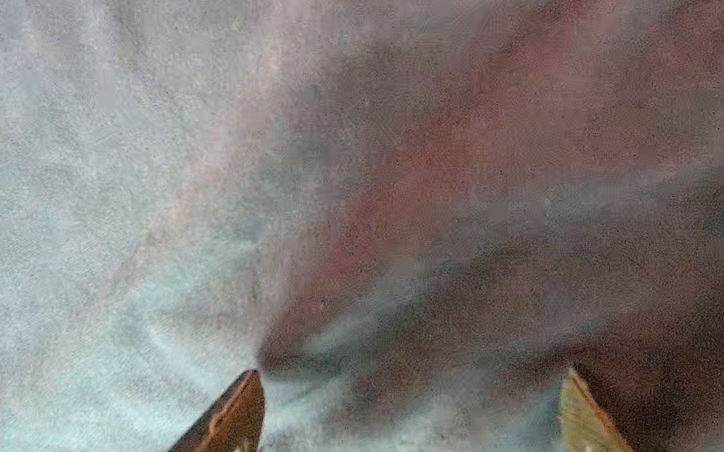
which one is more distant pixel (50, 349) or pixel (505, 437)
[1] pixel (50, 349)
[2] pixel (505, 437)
[1] pixel (50, 349)

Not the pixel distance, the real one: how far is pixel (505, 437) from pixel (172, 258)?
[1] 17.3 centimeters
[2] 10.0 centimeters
[2] 10.0 centimeters

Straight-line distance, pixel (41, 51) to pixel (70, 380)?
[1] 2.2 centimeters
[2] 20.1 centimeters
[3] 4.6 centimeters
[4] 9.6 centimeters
[4] 9.6 centimeters

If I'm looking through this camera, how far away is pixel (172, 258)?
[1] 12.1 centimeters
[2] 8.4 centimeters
[1] 12.1 centimeters

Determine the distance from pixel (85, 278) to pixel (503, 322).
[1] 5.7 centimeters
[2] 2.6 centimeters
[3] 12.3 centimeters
[3] 12.3 centimeters

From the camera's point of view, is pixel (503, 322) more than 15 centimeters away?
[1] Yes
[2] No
[2] No

